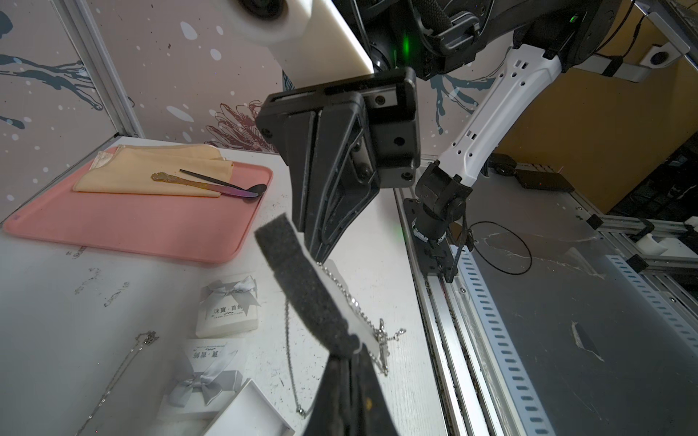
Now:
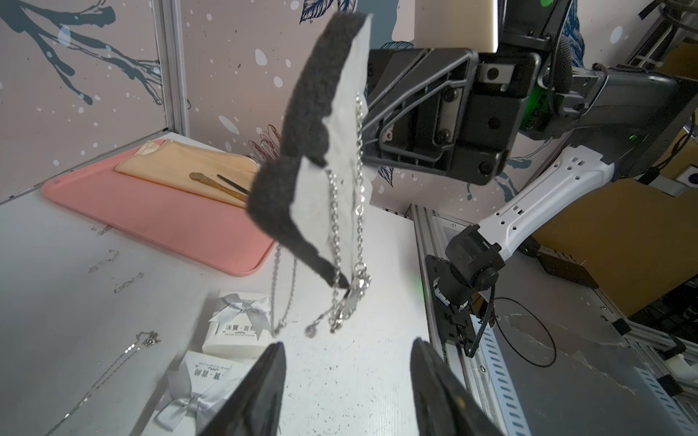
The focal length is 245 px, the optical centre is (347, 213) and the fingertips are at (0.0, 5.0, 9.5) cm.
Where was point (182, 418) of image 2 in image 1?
[190, 394]
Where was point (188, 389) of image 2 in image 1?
[191, 371]
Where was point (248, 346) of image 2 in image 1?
[239, 323]
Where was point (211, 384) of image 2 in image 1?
[211, 361]
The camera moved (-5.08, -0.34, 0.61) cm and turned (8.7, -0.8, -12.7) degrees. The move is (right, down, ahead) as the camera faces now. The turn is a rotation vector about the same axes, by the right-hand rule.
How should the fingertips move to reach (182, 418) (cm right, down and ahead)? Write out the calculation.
Match in image 1: (190, 394)
Lens distortion: small, but non-square pixels can throw off triangulation
Estimated depth ≈ 23.9 cm
Right of the camera ≈ -16.1 cm
Down from the camera ≈ 18.8 cm
From the fingertips = (right, down, depth) - fingertips = (-16.1, 18.8, 23.9) - (0.0, 5.0, 9.5) = (-16.1, 13.8, 14.4) cm
Between the fingers? no
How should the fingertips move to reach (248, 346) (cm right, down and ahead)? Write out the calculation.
Match in image 1: (239, 323)
Lens distortion: small
Corrected for the turn = (239, 323) rotated by (-8.7, 0.8, 12.7) degrees = (208, 341)
Parallax in x = 208 - 248 = -40 px
Pixels from centre = 208 - 347 = -139 px
Depth = (focal length * move right - pixels from centre * move ahead) / parallax = (245 * (-5.08) - (-139) * 0.61) / (-40) = (-1244.6 - (-84.79)) / (-40) = -1159.81 / (-40) = 29.0 cm
Right of the camera ≈ -11.7 cm
Down from the camera ≈ 14.8 cm
From the fingertips = (right, down, depth) - fingertips = (-11.7, 14.8, 29.0) - (0.0, 5.0, 9.5) = (-11.7, 9.8, 19.5) cm
Between the fingers? no
